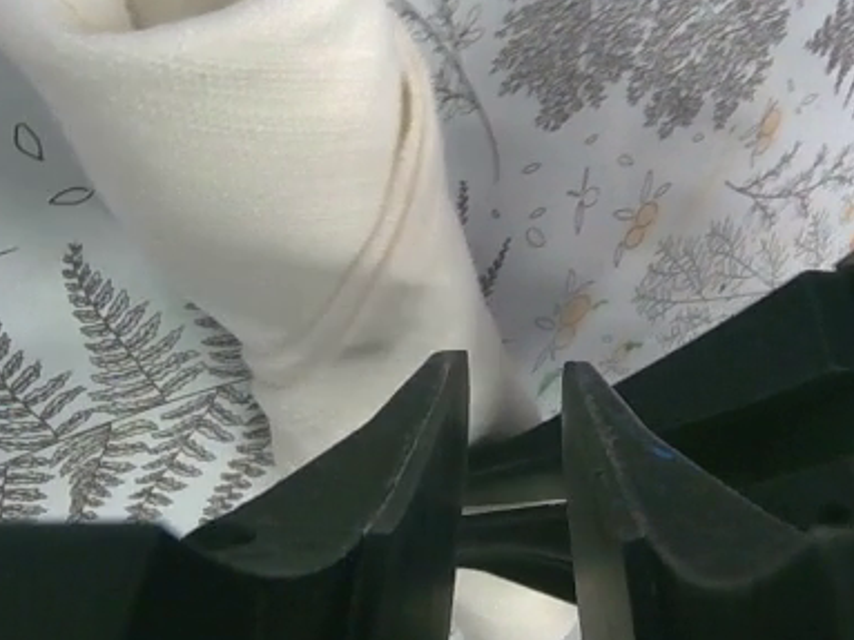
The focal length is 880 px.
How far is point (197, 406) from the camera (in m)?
0.19
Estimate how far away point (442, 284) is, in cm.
17.4
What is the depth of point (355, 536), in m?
0.07
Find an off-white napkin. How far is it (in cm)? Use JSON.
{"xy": [233, 81], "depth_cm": 11.5}
